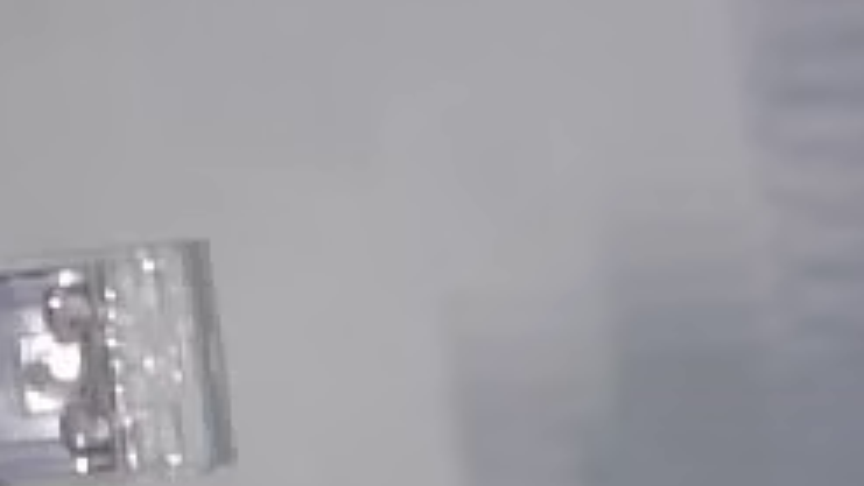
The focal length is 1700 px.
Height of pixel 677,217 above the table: 0.000 meters.
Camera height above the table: 0.285 meters.
